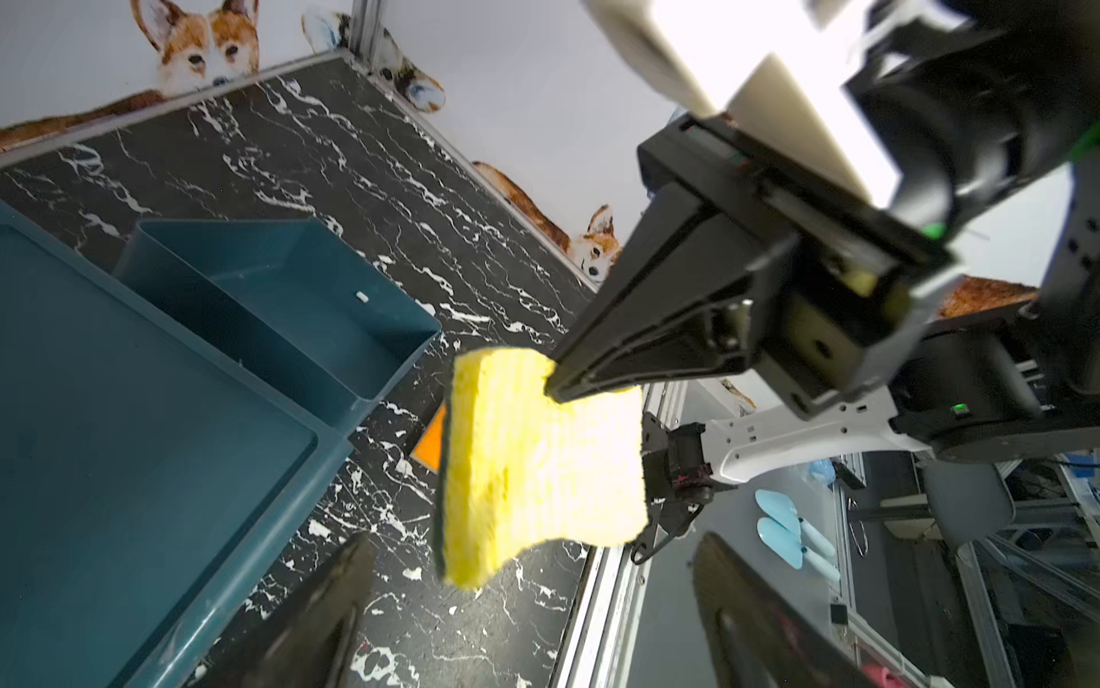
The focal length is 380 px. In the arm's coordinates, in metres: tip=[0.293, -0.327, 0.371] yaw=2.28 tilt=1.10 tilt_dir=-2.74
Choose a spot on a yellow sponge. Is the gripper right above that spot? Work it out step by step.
Yellow sponge: pixel (540, 471)
Spot straight below the gripper: (503, 558)
Error right in the image ≈ 0.011 m
Error up in the image ≈ 0.024 m
Image right, in the arm's axes = (cos(yaw), sin(yaw)) = (cos(2.28), sin(2.28)) = (-0.651, 0.759)
Image up, in the arm's axes = (-sin(yaw), cos(yaw)) = (-0.759, -0.651)
Move = error right × image right + error up × image up = 0.011 × (-0.651, 0.759) + 0.024 × (-0.759, -0.651) = (-0.025, -0.007) m
Target = tip + move = (0.293, -0.327) + (-0.025, -0.007) = (0.268, -0.334) m
Distance to move = √((-0.025)² + (-0.007)²) = 0.026 m
Lined up (within 0.02 m)? 0.026 ≥ 0.02, so no
